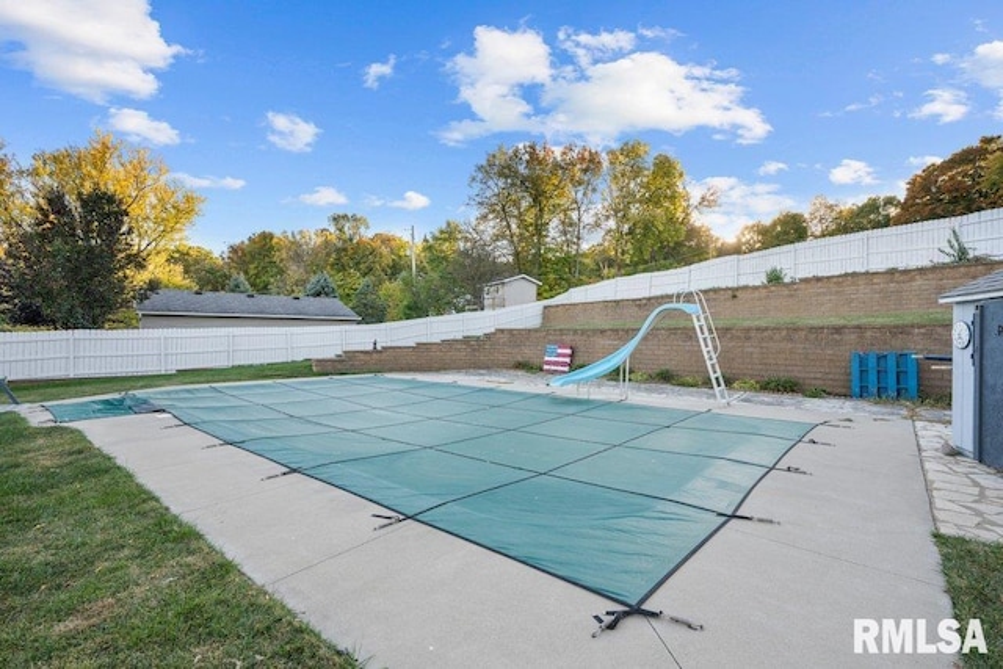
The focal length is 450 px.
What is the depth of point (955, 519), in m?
2.916
